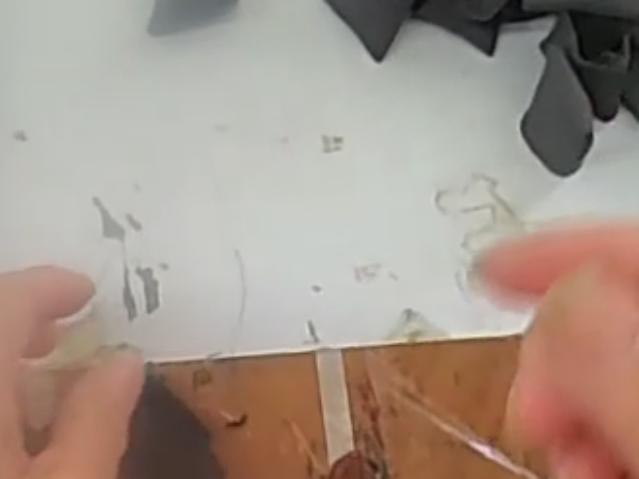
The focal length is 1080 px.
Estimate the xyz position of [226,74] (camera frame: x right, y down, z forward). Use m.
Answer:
(-0.039, -0.069, 0.445)

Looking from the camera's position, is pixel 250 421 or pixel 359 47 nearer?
pixel 250 421

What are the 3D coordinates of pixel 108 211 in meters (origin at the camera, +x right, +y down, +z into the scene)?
(-0.083, -0.011, 0.417)

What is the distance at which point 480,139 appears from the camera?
0.441m

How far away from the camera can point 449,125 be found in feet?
1.451

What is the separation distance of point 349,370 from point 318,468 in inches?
1.40

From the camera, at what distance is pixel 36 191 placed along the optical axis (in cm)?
41.8

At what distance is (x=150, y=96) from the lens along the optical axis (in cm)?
43.9

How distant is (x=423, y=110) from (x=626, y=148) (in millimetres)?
80

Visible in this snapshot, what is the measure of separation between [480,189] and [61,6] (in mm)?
193

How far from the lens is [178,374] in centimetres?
38.2

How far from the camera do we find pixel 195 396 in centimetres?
38.1

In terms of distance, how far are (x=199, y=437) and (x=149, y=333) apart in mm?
52

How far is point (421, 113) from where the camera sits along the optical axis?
443mm

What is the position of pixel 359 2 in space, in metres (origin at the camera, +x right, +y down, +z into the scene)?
(0.016, -0.099, 0.450)

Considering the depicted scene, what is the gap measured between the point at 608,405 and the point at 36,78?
1.011 feet

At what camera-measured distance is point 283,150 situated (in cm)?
43.4

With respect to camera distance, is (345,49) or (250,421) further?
(345,49)

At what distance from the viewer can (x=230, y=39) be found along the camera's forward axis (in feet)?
1.477

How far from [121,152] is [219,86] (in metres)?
0.050
